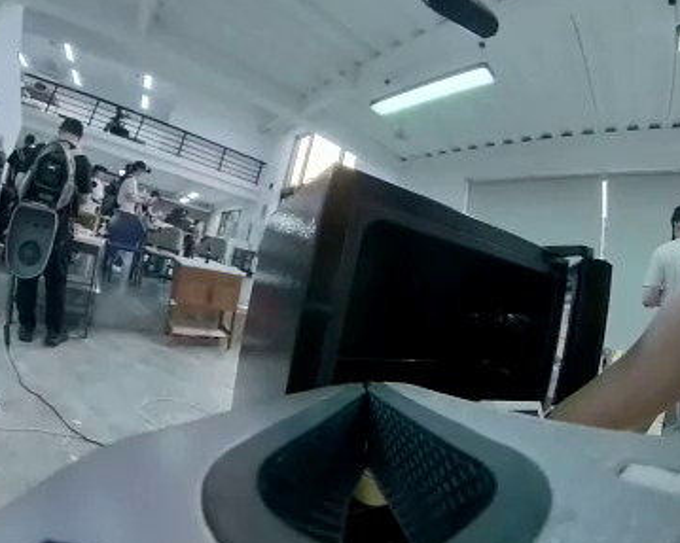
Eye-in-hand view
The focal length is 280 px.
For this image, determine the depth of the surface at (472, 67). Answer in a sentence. It's roughly 1.57 m from the lens.
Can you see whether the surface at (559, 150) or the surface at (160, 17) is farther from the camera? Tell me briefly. Farther: the surface at (559, 150)
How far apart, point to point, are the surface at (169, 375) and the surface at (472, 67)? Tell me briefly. Roughly 3.04 m in a straight line.
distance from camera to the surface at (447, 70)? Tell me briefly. Estimated at 2.04 m.
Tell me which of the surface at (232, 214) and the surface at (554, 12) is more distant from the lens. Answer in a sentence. The surface at (232, 214) sits farther back.
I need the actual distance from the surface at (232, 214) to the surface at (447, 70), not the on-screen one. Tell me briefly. About 4.42 m, straight-line.
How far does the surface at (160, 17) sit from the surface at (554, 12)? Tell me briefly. Close to 3.22 m.
